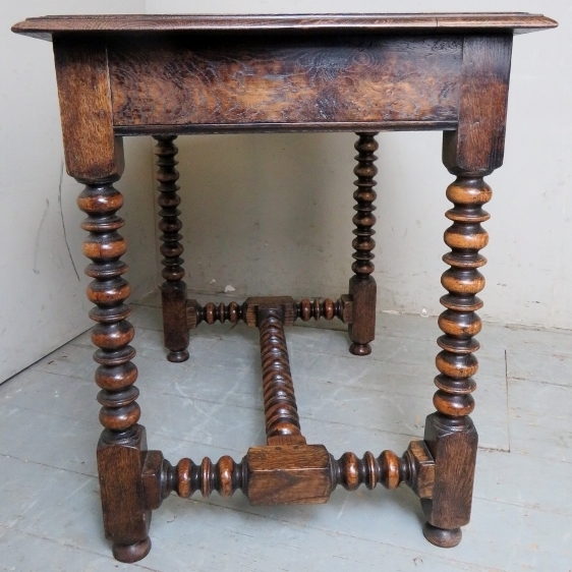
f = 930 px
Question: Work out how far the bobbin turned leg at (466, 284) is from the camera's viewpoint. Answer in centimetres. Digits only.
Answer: 128.7

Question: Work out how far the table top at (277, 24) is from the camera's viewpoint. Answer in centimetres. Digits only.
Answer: 115.2

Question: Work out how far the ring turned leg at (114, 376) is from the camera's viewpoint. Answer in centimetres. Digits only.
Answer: 129.5

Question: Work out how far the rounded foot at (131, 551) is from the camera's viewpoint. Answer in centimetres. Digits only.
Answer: 133.5

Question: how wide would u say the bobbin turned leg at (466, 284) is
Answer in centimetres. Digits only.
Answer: 5.7

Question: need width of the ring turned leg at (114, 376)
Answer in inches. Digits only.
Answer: 2.2

